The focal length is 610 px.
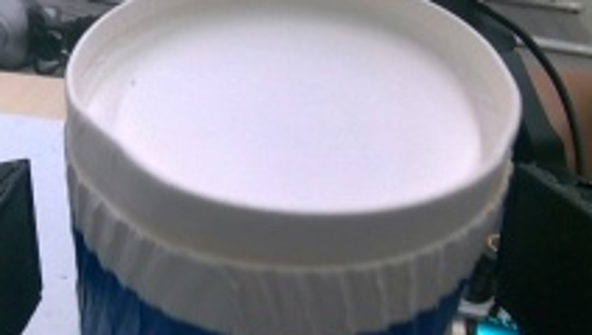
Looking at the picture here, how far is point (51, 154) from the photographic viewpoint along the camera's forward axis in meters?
0.411

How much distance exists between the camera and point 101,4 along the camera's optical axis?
8.468ft

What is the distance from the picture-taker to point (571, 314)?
90 millimetres

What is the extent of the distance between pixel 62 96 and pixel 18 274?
1.468ft

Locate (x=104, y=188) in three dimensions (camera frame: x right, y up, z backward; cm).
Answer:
(-2.3, -0.3, -7.1)

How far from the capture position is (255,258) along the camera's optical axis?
0.066 metres

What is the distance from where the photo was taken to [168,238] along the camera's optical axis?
0.222 feet

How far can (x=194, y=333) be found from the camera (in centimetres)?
7.1

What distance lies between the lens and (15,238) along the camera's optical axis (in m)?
0.087

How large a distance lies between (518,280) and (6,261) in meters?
0.080

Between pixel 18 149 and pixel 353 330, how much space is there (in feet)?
1.298

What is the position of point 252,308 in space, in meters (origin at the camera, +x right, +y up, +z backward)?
(-0.005, -0.016, -0.068)

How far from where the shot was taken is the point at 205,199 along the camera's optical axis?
0.212 feet

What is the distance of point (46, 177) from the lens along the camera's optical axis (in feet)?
1.267

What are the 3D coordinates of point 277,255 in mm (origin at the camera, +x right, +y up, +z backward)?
(-2, -10, -67)
